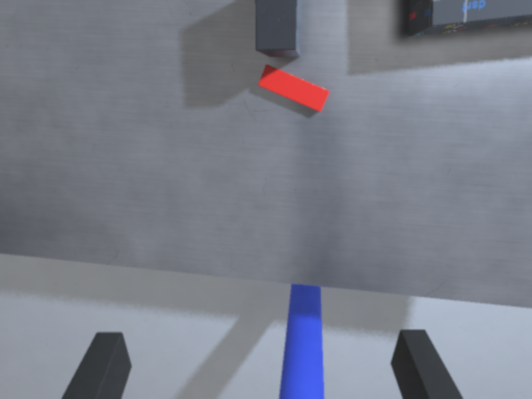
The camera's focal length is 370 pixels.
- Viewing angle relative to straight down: 19 degrees
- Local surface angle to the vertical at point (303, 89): 90 degrees
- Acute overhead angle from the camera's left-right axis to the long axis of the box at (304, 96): 22 degrees
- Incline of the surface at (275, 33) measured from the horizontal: 0 degrees
